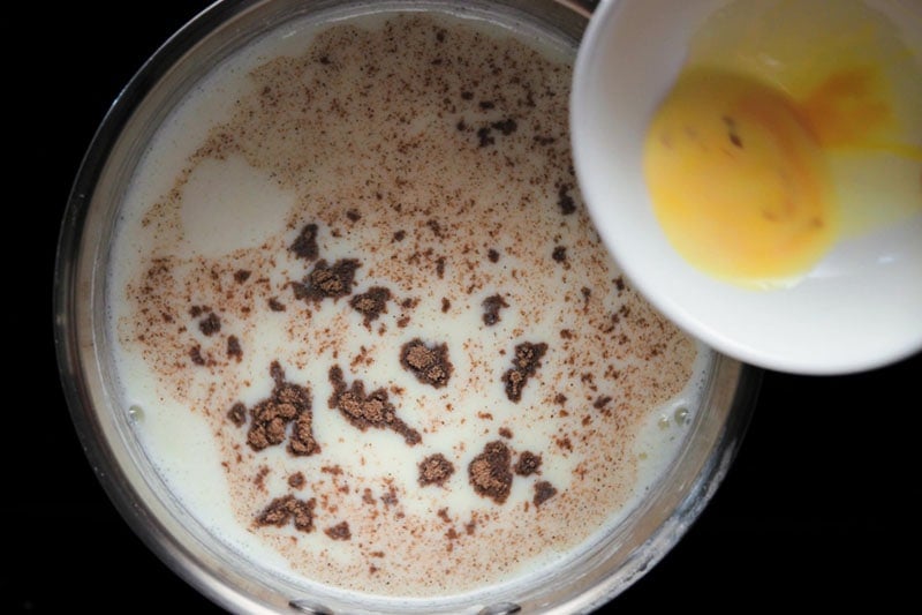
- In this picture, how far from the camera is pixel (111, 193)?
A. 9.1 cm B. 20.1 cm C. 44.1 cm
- C
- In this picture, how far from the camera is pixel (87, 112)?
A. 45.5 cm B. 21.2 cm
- A
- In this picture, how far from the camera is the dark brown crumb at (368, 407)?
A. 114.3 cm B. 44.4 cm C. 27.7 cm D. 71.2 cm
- B
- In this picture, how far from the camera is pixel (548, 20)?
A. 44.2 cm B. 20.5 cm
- A
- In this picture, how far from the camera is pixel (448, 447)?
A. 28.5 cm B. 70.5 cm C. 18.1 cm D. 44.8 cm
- D
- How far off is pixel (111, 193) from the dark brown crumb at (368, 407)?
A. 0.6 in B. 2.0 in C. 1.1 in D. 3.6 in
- D
